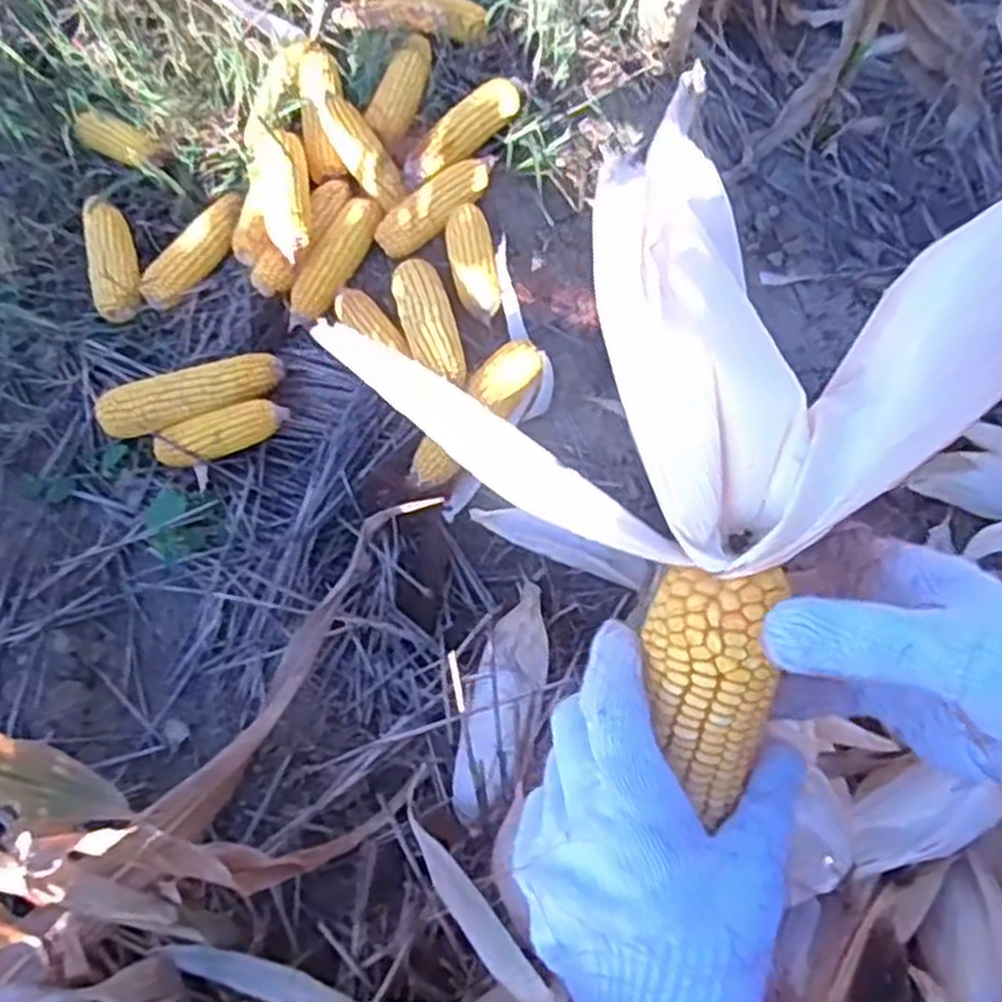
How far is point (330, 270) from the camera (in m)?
0.963
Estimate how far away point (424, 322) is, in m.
0.881
